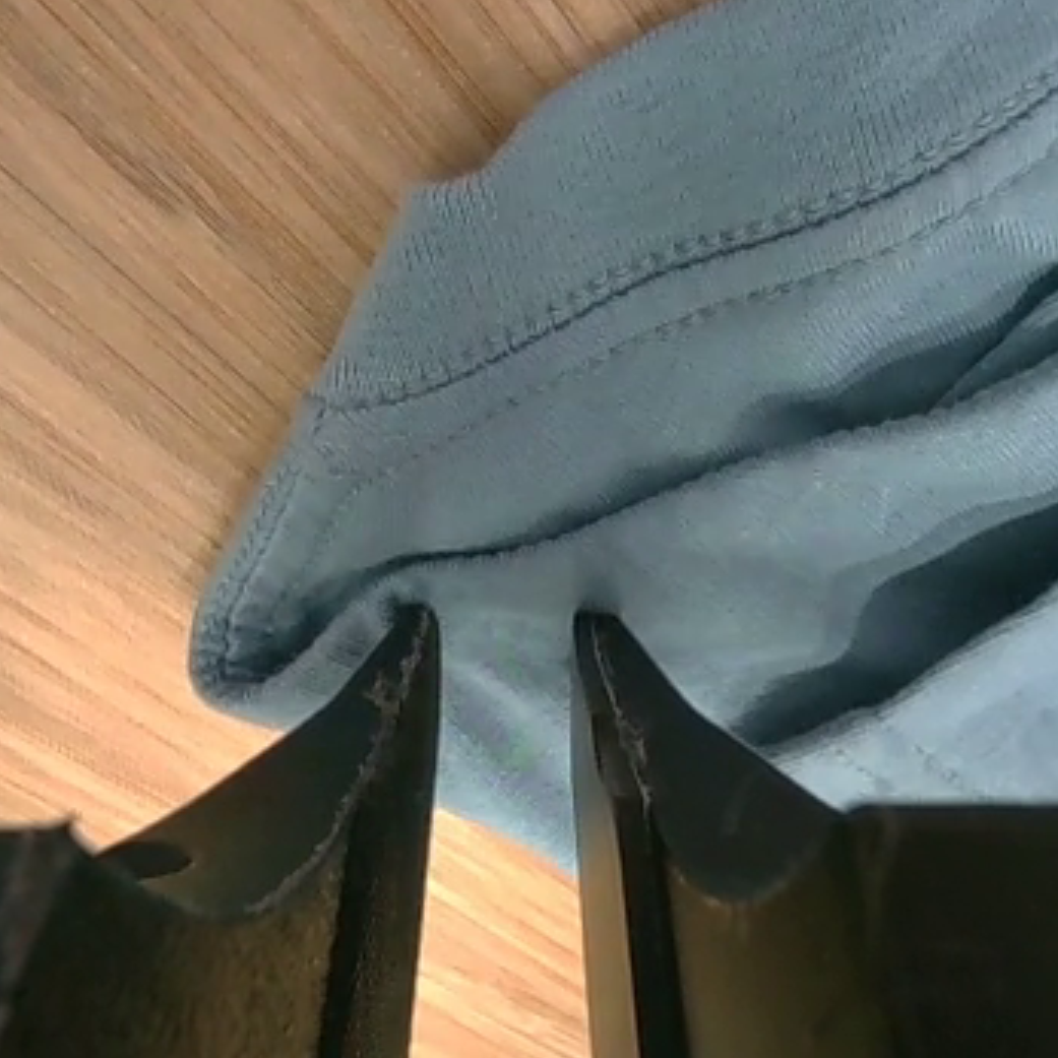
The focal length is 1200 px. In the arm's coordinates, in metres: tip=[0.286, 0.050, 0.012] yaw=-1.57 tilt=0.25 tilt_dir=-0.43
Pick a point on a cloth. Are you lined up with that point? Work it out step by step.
Cloth: pixel (983, 333)
Going straight down, the gripper lands at: (509, 631)
Offset right in the image ≈ 0.050 m
Offset up in the image ≈ 0.041 m
Image right, in the arm's axes = (cos(yaw), sin(yaw)) = (cos(-1.57), sin(-1.57)) = (0.001, -1.000)
Image up, in the arm's axes = (-sin(yaw), cos(yaw)) = (1.000, 0.001)
Move = offset right × image right + offset up × image up = 0.050 × (0.001, -1.000) + 0.041 × (1.000, 0.001) = (0.041, -0.050) m
New position = tip + move = (0.286, 0.050) + (0.041, -0.050) = (0.327, 0.000) m
Distance to move = √(0.041² + (-0.050)²) = 0.065 m
Lined up (within 0.02 m)? 0.065 ≥ 0.02, so no
